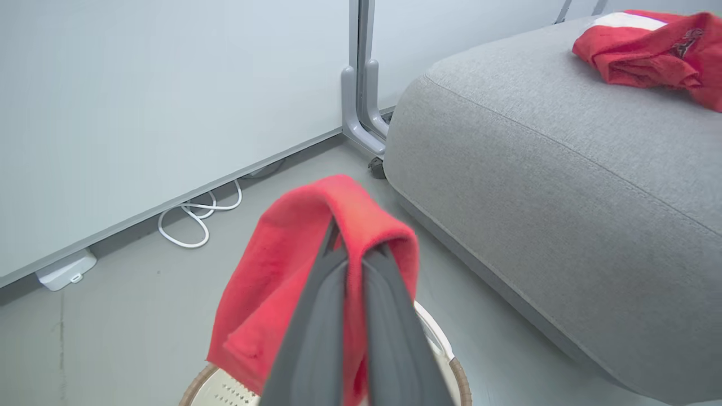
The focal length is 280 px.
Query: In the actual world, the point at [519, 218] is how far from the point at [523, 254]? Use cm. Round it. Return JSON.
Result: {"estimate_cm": 5}
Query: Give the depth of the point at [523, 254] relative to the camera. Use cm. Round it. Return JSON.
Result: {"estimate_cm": 37}
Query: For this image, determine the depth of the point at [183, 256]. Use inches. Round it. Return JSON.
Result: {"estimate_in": 23}
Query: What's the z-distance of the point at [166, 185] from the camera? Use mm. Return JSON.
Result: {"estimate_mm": 556}
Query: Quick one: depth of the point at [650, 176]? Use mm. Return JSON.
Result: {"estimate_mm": 263}
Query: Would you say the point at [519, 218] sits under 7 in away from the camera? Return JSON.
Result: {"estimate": false}
